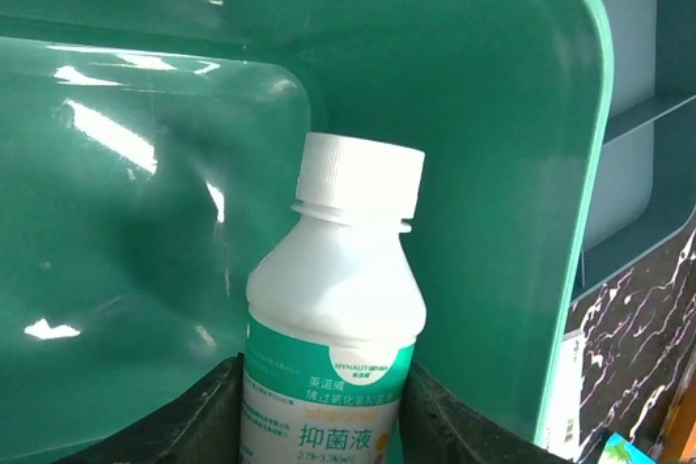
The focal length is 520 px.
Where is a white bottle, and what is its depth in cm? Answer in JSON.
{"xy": [335, 301], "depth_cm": 11.1}
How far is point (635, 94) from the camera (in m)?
0.296
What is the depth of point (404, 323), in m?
0.116
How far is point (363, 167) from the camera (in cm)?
11.1
